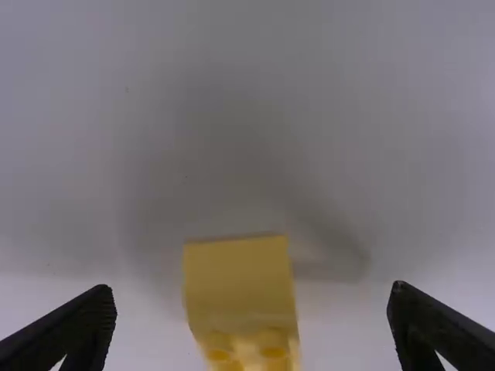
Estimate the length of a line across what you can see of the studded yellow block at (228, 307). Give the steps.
Actual size ≈ 3.1 cm
Endpoints: (186, 311), (295, 301)
Size in the image = sqrt((295 - 186)^2 + (311 - 301)^2) = 109 px
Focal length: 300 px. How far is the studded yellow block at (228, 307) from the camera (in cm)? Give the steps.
Depth = focal length * actual size / size in the image = 300 * 3.1 / 109 = 8.5 cm
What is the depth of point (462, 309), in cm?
11.3
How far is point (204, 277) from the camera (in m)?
0.089
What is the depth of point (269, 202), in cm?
8.7
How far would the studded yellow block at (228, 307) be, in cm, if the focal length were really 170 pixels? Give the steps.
Depth = focal length * actual size / size in the image = 170 * 3.1 / 109 = 4.8 cm
